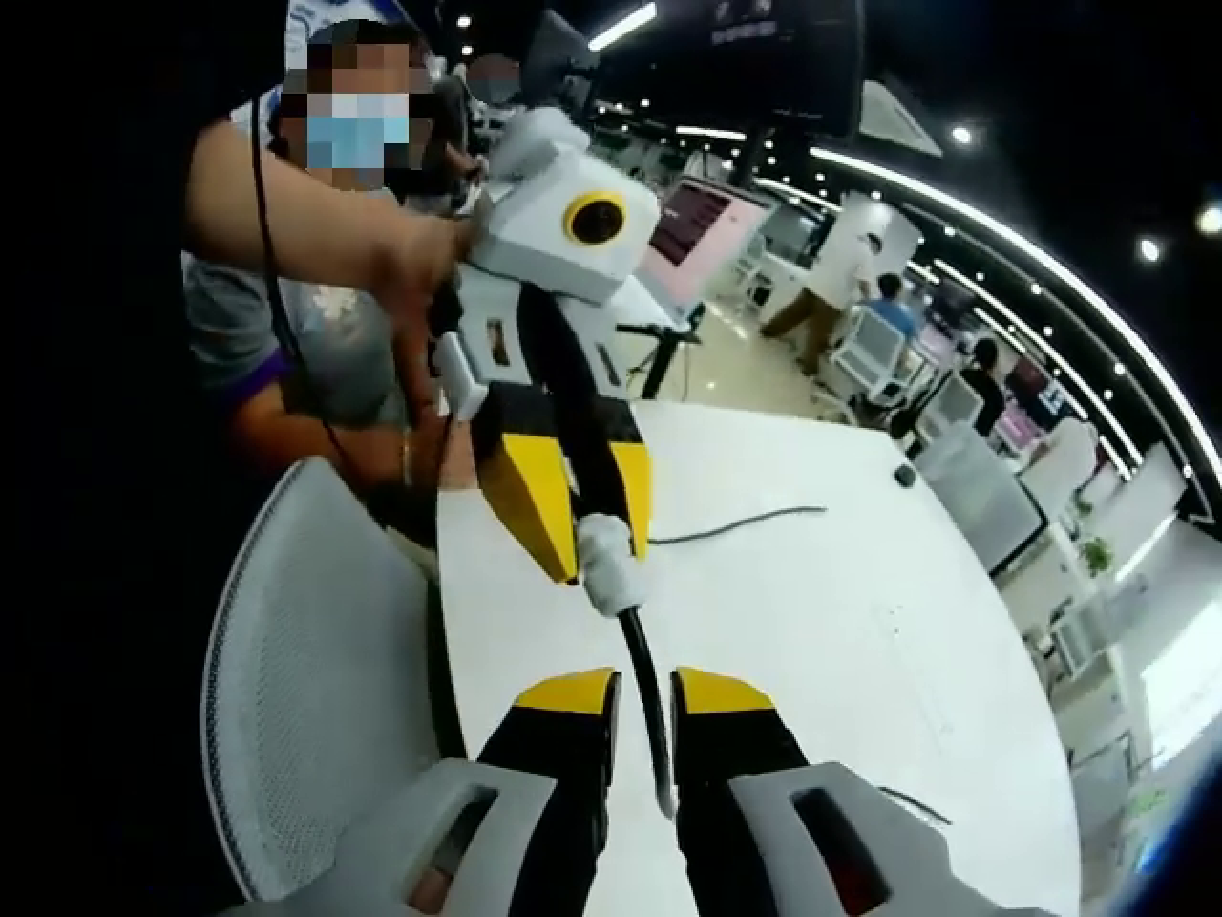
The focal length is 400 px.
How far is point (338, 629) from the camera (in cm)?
22.1
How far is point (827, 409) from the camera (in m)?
2.876
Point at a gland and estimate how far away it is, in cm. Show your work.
Location: (606, 566)
Opposite edges: (581, 571), (632, 557)
Size in the image = √((632 − 581)² + (571 − 557)²) = 53 px
Real size ≈ 1.7 cm
Depth = focal length × real size / size in the image = 400 × 1.7 / 53 = 12.8 cm
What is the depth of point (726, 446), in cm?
68.1
